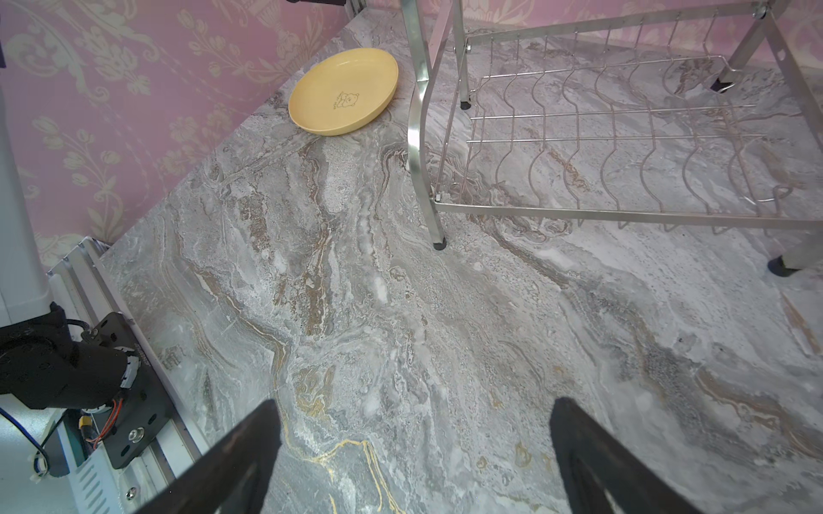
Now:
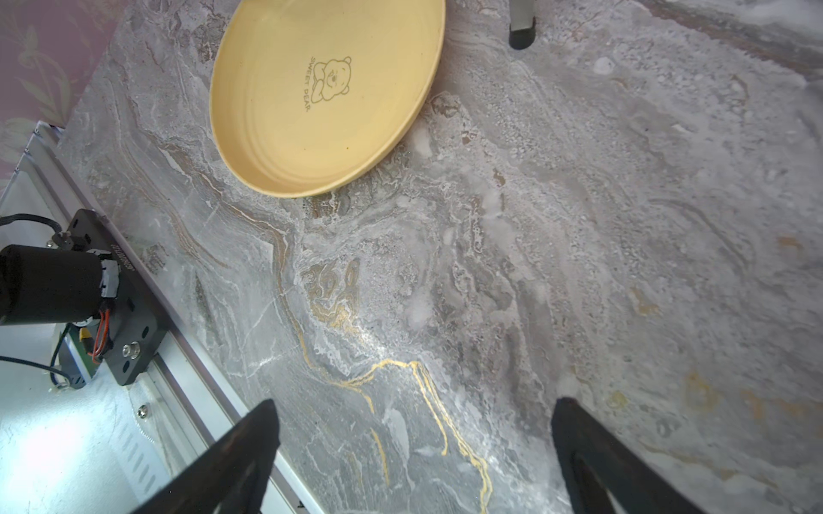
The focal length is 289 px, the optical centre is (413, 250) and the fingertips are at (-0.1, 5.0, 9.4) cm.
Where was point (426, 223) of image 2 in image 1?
[380, 345]
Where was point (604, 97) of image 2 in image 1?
[478, 283]
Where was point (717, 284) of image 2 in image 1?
[529, 390]
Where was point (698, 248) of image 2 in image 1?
[520, 369]
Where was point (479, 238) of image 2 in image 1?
[411, 356]
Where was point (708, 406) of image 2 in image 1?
[526, 464]
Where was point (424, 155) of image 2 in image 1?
[383, 301]
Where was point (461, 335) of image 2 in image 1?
[396, 421]
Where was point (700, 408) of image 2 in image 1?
[522, 465]
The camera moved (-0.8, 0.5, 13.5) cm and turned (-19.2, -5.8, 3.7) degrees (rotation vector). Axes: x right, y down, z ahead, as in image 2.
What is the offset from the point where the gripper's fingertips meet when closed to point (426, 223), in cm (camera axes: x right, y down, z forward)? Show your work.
Match in image 1: (380, 345)
Lens distortion: small, but non-square pixels can throw off triangulation
Depth by eye ≈ 18.9 cm
Right of the camera ≈ 0.8 cm
Down from the camera ≈ -1.6 cm
Offset = (right, down, depth) - fingertips = (0.8, -1.6, 18.9) - (-0.1, 5.0, 9.4) = (0.9, -6.6, 9.5) cm
Would closing now pinch that exact spot? no
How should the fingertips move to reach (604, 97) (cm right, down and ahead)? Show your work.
Match in image 1: (478, 283)
Lens distortion: small
Corrected for the turn = (478, 283) rotated by (19.2, 5.8, -3.7) degrees = (510, 179)
Shift in x = 510 - 604 = -94 px
Pixels from centre = 510 - 413 = 97 px
Depth = (focal length × move right - pixels from centre × move ahead) / shift = (289 × (-0.8) - 97 × 13.5) / (-94) = (-231.2 - 1309.5) / (-94) = -1540.7 / (-94) = 16.4 cm
Right of the camera ≈ 10.8 cm
Down from the camera ≈ -8.1 cm
Offset = (right, down, depth) - fingertips = (10.8, -8.1, 16.4) - (-0.1, 5.0, 9.4) = (10.9, -13.1, 7.0) cm
Would closing now pinch that exact spot? no
